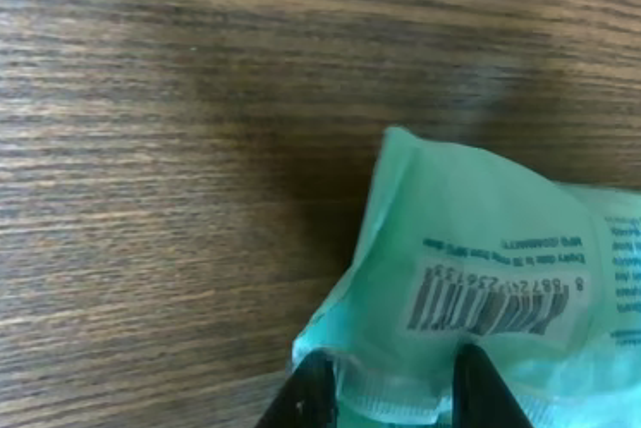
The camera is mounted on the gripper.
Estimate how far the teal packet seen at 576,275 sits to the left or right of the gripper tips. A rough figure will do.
0.03 meters right.
